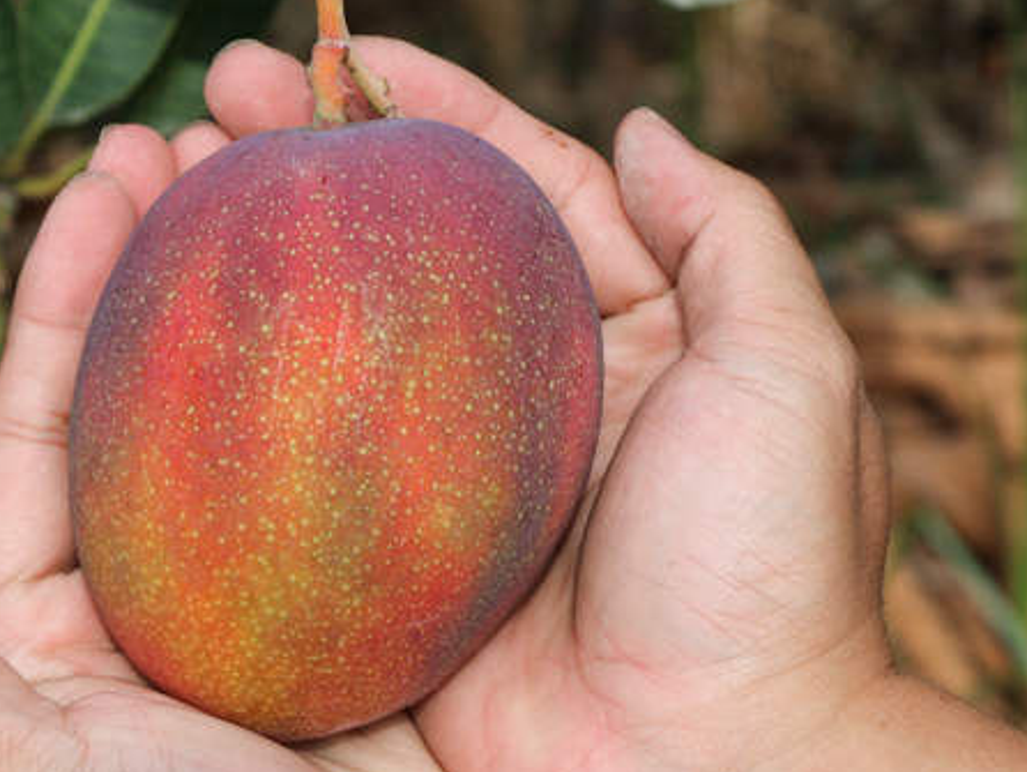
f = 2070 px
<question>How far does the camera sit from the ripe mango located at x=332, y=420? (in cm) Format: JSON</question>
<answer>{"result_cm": 32.8}</answer>
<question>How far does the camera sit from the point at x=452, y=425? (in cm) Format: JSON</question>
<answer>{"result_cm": 33.3}</answer>
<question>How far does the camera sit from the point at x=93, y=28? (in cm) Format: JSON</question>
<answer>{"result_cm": 40.2}</answer>
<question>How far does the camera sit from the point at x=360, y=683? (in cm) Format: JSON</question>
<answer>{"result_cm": 34.6}</answer>
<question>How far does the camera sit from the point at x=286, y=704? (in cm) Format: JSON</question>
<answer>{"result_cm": 34.6}</answer>
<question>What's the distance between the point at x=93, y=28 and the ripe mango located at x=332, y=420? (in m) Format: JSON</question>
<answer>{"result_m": 0.117}</answer>
